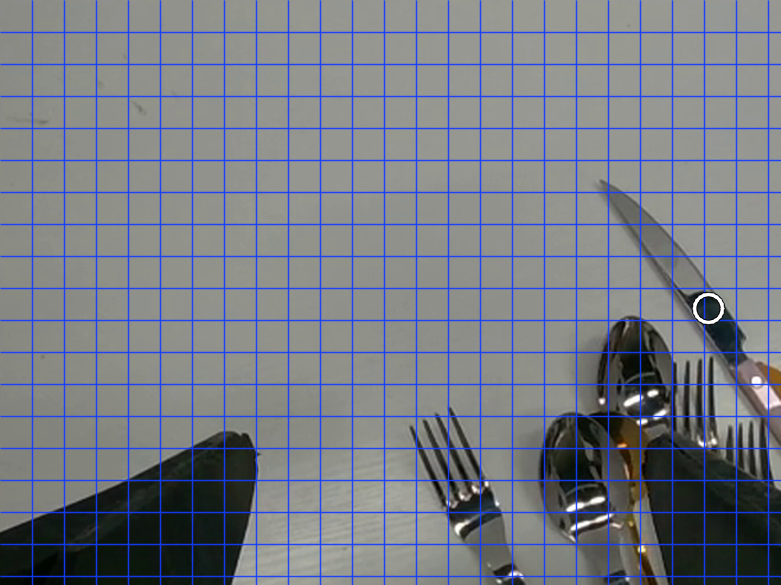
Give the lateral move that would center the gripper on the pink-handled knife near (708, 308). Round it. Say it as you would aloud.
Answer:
right thirteen centimetres
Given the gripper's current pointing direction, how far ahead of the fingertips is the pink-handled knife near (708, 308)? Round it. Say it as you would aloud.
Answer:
seventeen centimetres
